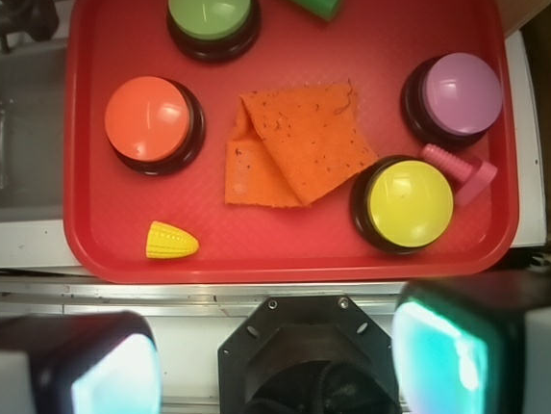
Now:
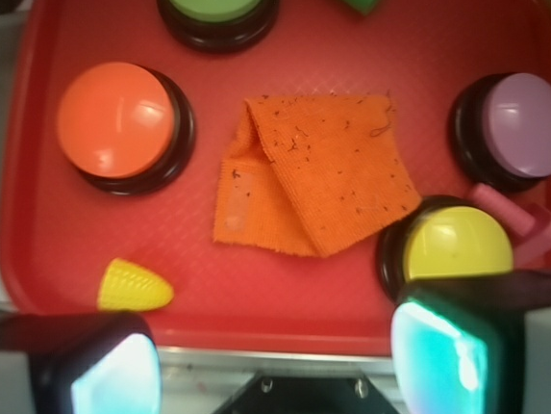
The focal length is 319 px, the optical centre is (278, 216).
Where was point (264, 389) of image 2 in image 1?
[271, 307]
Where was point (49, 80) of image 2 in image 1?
[90, 93]
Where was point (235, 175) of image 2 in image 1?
[237, 153]
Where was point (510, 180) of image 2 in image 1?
[453, 139]
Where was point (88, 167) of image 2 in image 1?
[130, 155]
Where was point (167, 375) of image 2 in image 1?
[199, 303]
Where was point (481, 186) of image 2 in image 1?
[428, 145]
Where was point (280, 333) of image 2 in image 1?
[280, 268]
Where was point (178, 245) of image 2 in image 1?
[199, 209]
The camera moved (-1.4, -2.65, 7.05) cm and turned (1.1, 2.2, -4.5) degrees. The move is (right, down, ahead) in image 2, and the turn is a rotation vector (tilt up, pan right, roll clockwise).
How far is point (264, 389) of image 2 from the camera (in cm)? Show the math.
Match in image 1: (271, 307)
Lens distortion: small
Without the rotation = (271, 307) rotated by (-1.1, -2.2, 4.5) degrees = (251, 313)
Disparity in y = 313 - 389 = -76 px
Pixels from centre = 313 - 216 = 97 px
Depth = (focal length * move down - pixels from centre * move ahead) / disparity = (319 * (-2.65) - 97 * 7.05) / (-76) = (-845.35 - 683.85) / (-76) = -1529.2 / (-76) = 20.1 cm
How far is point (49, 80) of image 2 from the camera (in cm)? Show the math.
Match in image 1: (90, 93)
Lens distortion: too large to triangulate
Estimated depth ≈ 21.6 cm
